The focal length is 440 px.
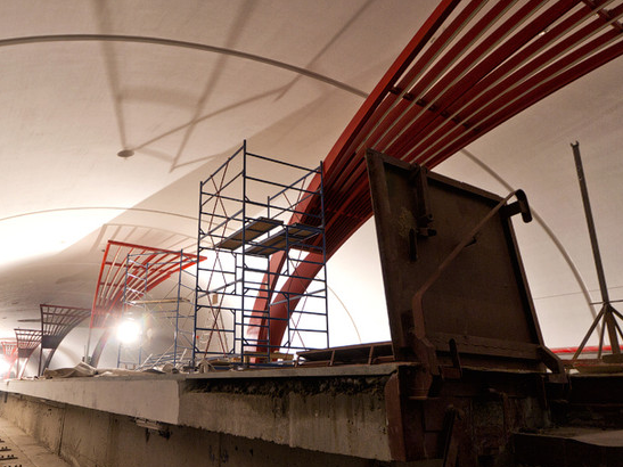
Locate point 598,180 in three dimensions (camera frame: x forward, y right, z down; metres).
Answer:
(7.44, 4.25, -0.79)

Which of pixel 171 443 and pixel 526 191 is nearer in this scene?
pixel 171 443

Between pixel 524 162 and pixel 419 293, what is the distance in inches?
237

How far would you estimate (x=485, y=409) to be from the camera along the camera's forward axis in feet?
10.6

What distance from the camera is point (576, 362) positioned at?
17.4ft

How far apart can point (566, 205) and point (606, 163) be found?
112cm

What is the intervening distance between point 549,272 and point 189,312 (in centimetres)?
1395

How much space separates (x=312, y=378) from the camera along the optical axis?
3072mm

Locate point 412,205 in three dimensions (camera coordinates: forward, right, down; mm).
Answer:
(3770, 793, -225)

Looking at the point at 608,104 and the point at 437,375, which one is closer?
the point at 437,375

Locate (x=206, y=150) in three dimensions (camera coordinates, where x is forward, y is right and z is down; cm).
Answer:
(825, -204, -158)

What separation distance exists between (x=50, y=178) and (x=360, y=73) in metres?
6.08

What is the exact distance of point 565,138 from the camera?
24.7 feet

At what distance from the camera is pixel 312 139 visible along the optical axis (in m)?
8.37

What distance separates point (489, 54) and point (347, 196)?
312 centimetres

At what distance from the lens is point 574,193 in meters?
8.05

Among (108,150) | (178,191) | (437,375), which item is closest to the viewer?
(437,375)

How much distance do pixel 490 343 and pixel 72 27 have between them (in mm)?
5281

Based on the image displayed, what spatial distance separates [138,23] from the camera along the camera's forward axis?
4.97 metres

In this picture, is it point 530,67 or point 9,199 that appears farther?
point 9,199

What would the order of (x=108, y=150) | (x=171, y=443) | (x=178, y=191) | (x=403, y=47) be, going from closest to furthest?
1. (x=171, y=443)
2. (x=403, y=47)
3. (x=108, y=150)
4. (x=178, y=191)

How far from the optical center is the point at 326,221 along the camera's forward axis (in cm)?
830

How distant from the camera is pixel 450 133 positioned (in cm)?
645
